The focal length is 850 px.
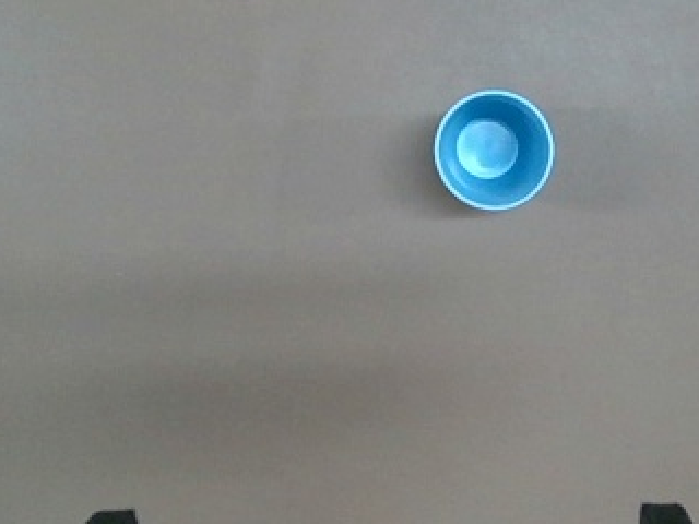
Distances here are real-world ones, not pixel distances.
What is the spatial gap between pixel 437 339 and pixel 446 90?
0.197 meters

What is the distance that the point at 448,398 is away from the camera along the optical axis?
683mm

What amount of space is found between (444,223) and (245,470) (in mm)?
260

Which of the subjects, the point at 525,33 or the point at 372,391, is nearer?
the point at 525,33

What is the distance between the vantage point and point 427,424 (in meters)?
0.689

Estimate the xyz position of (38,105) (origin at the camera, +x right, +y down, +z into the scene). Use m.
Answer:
(-0.242, -0.124, 0.687)

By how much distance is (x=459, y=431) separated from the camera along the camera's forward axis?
68.6cm

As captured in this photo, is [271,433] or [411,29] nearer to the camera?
[411,29]

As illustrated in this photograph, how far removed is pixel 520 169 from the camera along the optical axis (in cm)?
61.6

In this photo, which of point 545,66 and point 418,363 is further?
point 418,363

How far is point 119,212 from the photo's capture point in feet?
2.272

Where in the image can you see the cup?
(499, 149)

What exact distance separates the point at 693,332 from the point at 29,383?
537 millimetres

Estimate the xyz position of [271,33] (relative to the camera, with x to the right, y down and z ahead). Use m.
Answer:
(-0.059, -0.177, 0.654)

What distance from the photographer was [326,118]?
660 mm

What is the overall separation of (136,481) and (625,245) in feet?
1.448

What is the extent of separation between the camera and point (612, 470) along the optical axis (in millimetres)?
674

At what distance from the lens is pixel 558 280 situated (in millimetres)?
656
